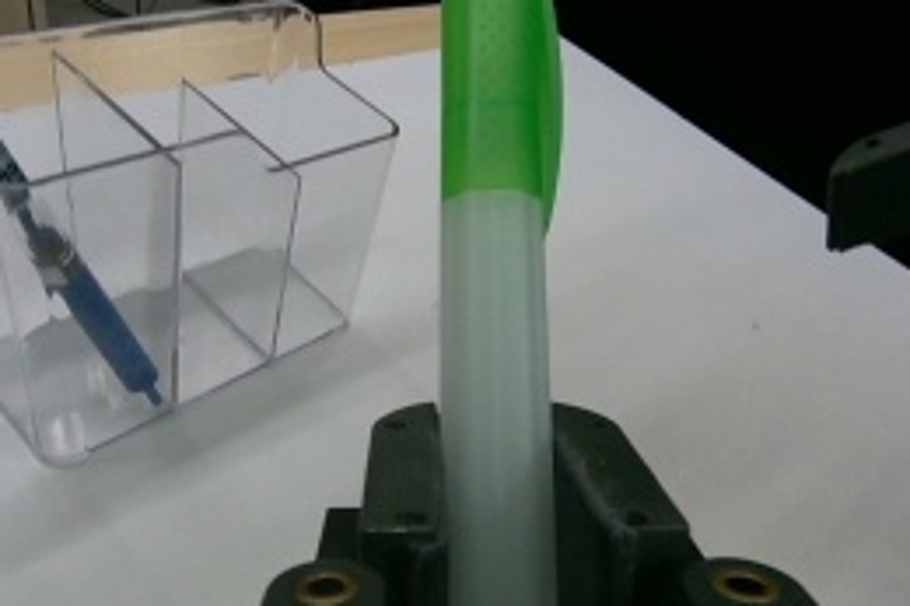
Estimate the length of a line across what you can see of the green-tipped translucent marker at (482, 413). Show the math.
Physical size ≈ 1.4 cm
Endpoints: (439, 413), (551, 413)
Size in pixels = 551 − 439 = 112 px
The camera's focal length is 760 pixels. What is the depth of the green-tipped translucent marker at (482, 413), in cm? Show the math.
Distance from the camera = focal length × physical size ÷ size in pixels = 760 × 1.4 ÷ 112 = 9.5 cm
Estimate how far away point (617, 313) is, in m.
0.355
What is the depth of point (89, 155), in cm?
21.6
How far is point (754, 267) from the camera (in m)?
0.412
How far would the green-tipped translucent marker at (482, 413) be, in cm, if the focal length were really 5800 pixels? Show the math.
Distance from the camera = focal length × physical size ÷ size in pixels = 5800 × 1.4 ÷ 112 = 72.5 cm
